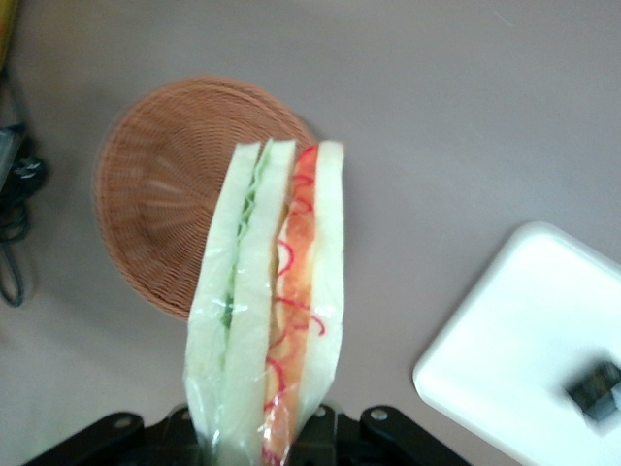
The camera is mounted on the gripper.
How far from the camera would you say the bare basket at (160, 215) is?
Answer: Approx. 0.497 metres.
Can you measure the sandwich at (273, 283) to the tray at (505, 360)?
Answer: Approx. 0.462 metres.
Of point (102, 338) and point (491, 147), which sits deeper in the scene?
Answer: Point (102, 338).
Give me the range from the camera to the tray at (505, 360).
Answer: Approx. 0.475 metres.
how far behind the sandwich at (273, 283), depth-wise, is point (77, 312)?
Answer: Approx. 0.443 metres.
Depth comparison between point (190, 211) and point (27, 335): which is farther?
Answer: Point (27, 335).
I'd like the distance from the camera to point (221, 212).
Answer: Approx. 0.138 metres.
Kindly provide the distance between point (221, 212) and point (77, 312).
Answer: Approx. 0.544 metres.
